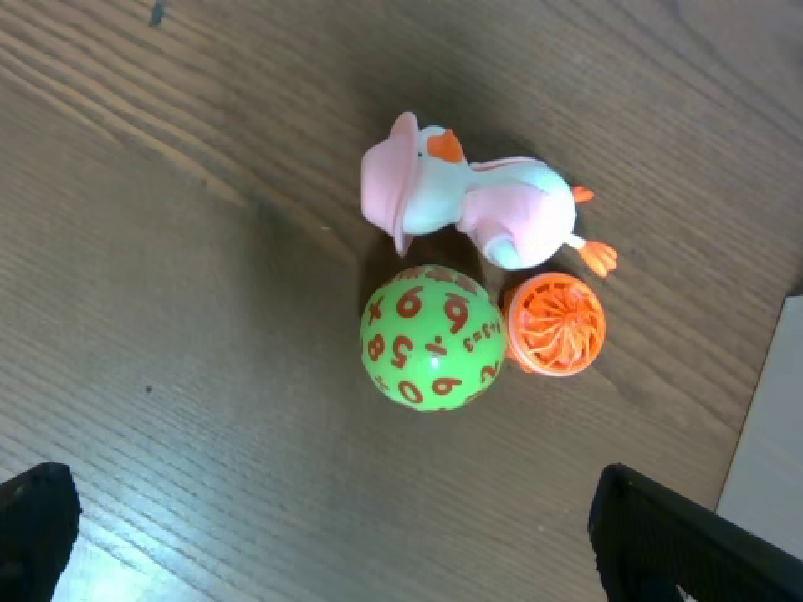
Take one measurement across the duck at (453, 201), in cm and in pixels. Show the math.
Physical span ≈ 13.4 cm
Edges: (361, 167), (615, 261)
Apparent span = √((615 − 361)² + (261 − 167)²) = 271 px
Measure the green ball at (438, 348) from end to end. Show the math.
Physical span ≈ 6.0 cm
Edges: (392, 280), (471, 398)
Apparent span = √((471 − 392)² + (398 − 280)²) = 142 px
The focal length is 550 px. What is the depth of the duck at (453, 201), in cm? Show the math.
Depth = focal length × physical span ÷ apparent span = 550 × 13.4 ÷ 271 = 27.2 cm
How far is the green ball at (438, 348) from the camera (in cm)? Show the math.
Depth = focal length × physical span ÷ apparent span = 550 × 6.0 ÷ 142 = 23.2 cm
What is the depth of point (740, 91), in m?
0.332
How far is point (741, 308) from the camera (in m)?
0.315
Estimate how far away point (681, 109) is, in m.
0.325
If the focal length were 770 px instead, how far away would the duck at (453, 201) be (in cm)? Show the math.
Depth = focal length × physical span ÷ apparent span = 770 × 13.4 ÷ 271 = 38.1 cm
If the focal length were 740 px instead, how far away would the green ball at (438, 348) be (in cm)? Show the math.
Depth = focal length × physical span ÷ apparent span = 740 × 6.0 ÷ 142 = 31.3 cm
